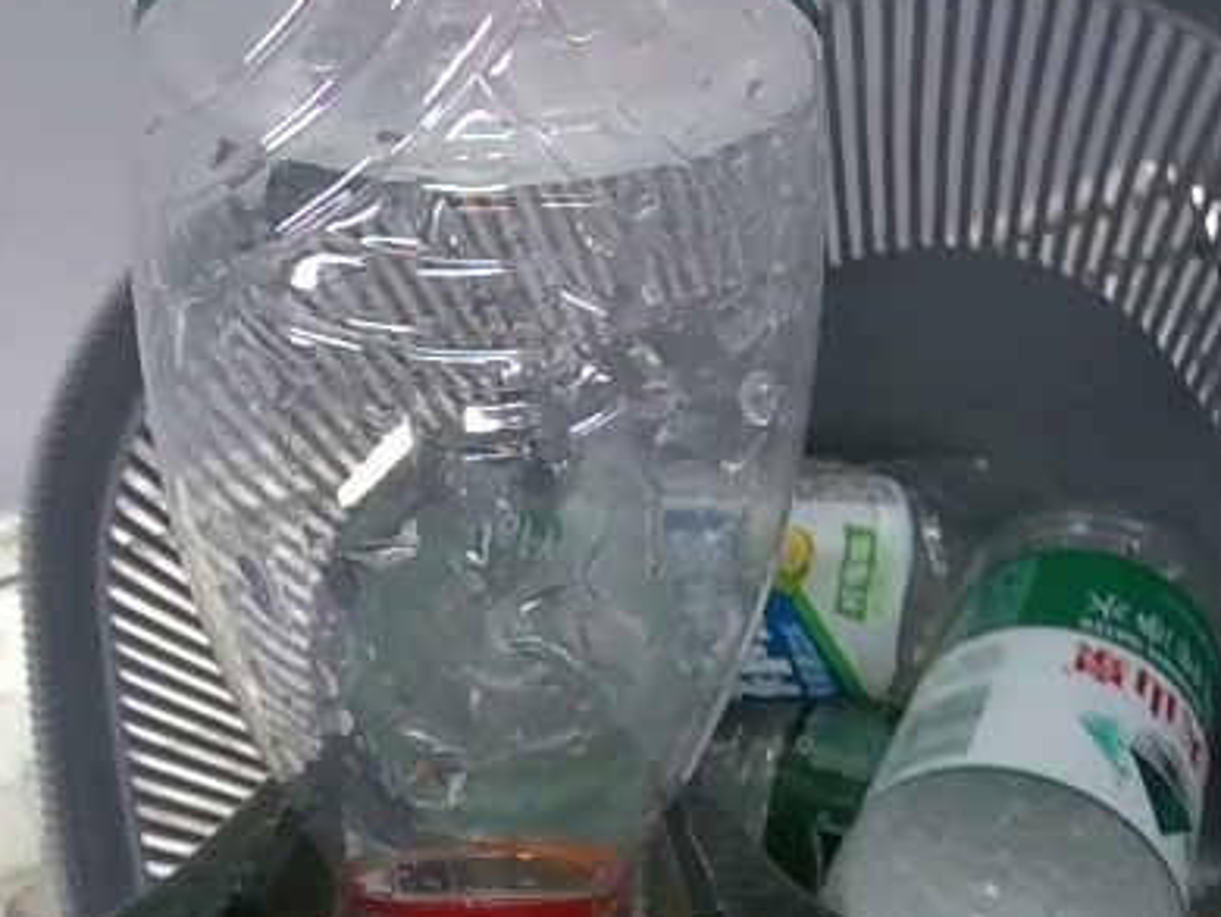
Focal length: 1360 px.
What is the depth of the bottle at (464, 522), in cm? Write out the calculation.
Real size ≈ 5.5 cm
Edge pixels: (170, 522), (784, 522)
Size in the image = 784 - 170 = 614 px
Distance from the camera = focal length × real size / size in the image = 1360 × 5.5 / 614 = 12.2 cm
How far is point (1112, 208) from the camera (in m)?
0.284
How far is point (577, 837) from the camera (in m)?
0.116
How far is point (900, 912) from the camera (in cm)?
25.6
